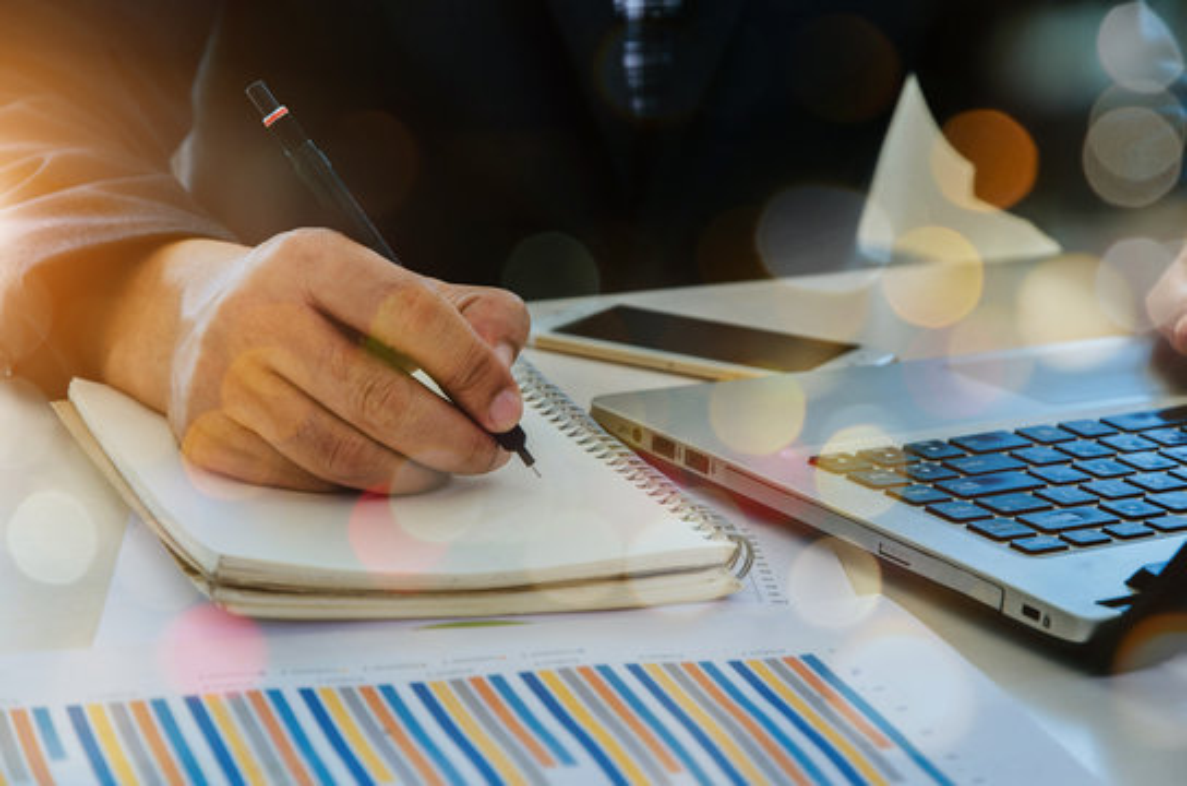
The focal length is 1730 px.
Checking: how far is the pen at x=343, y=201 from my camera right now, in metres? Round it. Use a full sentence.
Looking through the camera, the pen at x=343, y=201 is about 0.47 m away.
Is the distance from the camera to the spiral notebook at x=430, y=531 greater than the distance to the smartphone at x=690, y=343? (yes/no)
no
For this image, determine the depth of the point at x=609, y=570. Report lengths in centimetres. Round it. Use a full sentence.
The distance from the camera to the point at x=609, y=570 is 39 cm.
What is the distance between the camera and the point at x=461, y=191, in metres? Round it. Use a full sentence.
The distance from the camera to the point at x=461, y=191 is 0.77 m.
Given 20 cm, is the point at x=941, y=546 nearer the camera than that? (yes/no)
no
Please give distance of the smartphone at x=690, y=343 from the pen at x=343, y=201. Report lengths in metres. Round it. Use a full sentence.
The real-world distance between the smartphone at x=690, y=343 and the pen at x=343, y=201 is approximately 0.17 m.
